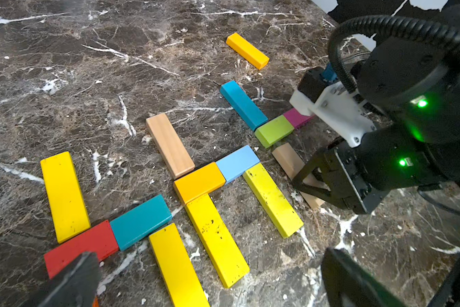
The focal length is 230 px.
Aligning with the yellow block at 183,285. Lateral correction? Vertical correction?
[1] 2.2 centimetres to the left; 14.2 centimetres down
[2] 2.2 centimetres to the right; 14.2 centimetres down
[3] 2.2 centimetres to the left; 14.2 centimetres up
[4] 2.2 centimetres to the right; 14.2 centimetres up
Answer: 1
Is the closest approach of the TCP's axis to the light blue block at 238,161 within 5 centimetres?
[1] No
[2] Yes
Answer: 1
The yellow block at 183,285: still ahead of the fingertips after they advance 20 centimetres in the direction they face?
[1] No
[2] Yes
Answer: 1
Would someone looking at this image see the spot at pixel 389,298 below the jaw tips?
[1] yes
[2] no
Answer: 1
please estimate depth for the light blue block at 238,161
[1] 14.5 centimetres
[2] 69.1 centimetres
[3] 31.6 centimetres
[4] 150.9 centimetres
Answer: 3
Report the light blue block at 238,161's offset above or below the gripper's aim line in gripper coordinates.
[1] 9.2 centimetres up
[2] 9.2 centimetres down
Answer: 2
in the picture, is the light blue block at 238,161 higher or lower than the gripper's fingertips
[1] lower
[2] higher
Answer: 2
